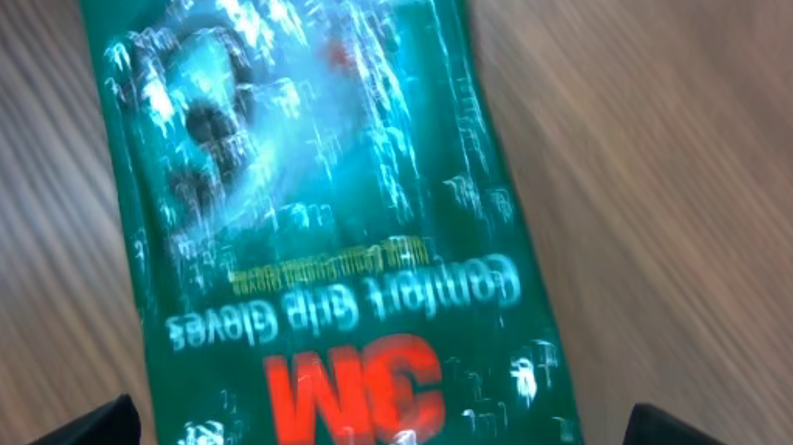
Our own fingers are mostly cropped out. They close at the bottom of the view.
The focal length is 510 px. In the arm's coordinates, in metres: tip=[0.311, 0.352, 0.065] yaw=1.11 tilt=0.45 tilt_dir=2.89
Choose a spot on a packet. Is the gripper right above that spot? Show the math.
Packet: at (360, 374)
Spot straight below the gripper: (402, 357)
Offset right in the image ≈ -0.013 m
Offset up in the image ≈ -0.006 m
Image right, in the arm's axes = (cos(yaw), sin(yaw)) = (cos(1.11), sin(1.11)) = (0.445, 0.896)
Image up, in the arm's axes = (-sin(yaw), cos(yaw)) = (-0.896, 0.445)
Move = offset right · image right + offset up · image up = -0.013 · (0.445, 0.896) + (-0.006) · (-0.896, 0.445) = (0.000, -0.014) m
Goal = tip + move = (0.311, 0.352) + (0.000, -0.014) = (0.311, 0.338) m
Distance to move = √(0.000² + (-0.014)²) = 0.014 m
Lined up (within 0.02 m)? 0.014 < 0.02, so yes
